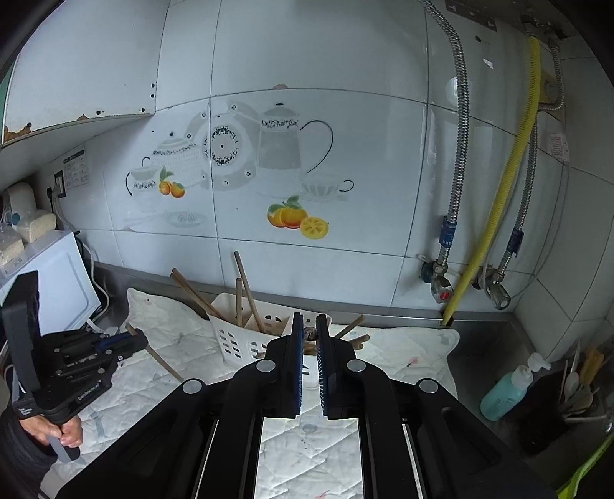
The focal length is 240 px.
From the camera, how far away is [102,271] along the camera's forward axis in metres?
0.509

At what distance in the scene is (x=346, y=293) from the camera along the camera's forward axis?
0.425 metres

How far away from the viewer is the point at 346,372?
3.03 inches

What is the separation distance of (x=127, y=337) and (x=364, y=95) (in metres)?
0.414

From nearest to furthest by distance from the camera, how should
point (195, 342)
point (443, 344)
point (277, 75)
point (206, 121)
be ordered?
point (277, 75)
point (206, 121)
point (443, 344)
point (195, 342)

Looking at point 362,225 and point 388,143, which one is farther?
point 362,225

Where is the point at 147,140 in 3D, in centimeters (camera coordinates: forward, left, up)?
(33.0, 29.9, 22.9)

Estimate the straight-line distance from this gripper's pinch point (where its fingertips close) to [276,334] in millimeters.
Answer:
302

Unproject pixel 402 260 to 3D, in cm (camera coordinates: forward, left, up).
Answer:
(37.6, -16.3, 0.1)

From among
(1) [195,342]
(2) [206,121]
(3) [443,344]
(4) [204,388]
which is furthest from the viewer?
(1) [195,342]

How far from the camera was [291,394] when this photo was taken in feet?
0.234

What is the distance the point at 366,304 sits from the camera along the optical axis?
1.412ft

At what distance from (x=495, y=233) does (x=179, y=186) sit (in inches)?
21.49

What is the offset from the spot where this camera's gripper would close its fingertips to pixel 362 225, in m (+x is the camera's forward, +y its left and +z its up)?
(0.230, -0.087, 0.091)

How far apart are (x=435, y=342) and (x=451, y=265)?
16.1cm

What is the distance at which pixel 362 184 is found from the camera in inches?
12.91

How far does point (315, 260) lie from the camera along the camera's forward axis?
1.317ft

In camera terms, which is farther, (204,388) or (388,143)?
(388,143)

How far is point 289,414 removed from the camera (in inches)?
2.72

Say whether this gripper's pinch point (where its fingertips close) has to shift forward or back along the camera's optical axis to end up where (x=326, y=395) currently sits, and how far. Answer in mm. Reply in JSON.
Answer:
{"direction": "back", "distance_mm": 57}

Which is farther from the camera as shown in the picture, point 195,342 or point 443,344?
point 195,342

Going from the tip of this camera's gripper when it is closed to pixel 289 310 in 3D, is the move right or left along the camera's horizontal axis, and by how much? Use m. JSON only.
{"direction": "left", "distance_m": 0.028}

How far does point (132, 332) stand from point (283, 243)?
0.888ft

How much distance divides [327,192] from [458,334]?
376 mm

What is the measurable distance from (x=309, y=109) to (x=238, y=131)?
0.368ft

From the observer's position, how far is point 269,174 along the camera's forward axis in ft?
1.119

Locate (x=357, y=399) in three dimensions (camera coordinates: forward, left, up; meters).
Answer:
(0.069, -0.017, -0.046)
